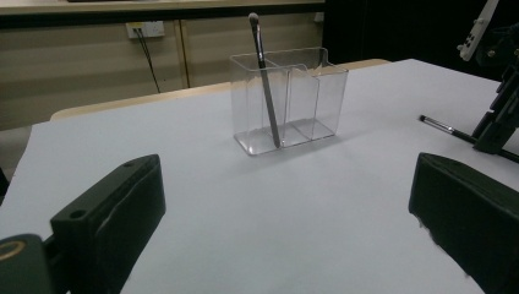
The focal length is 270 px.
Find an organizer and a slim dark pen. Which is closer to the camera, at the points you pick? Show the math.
Organizer: at (307, 81), depth: about 28.4 cm
Slim dark pen: at (433, 123), depth: about 38.1 cm
Depths: 28.4 < 38.1
Closer: organizer
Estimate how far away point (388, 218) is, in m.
0.229
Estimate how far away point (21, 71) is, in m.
1.148
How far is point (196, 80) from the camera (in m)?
1.580
